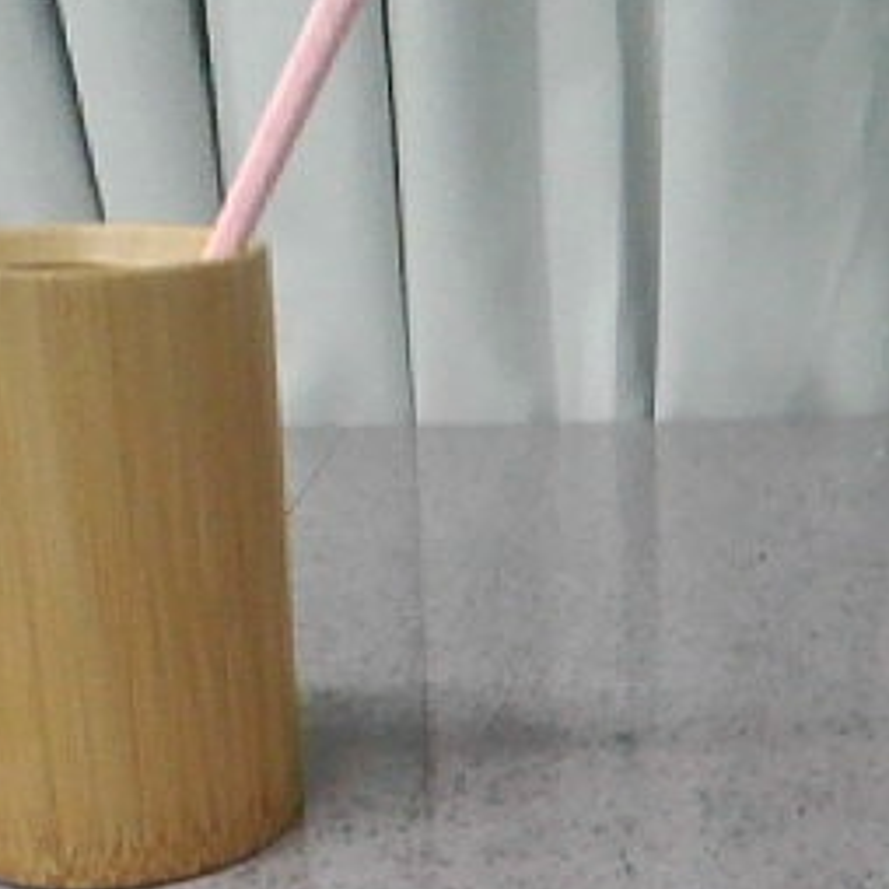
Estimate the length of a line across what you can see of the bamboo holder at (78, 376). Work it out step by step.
Real span ≈ 14.9 cm
Edges: (66, 228), (116, 887)
Span in pixels = √((116 − 66)² + (887 − 228)²) = 661 px
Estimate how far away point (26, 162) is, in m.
0.74
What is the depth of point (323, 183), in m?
0.74
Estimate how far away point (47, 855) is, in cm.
36.2
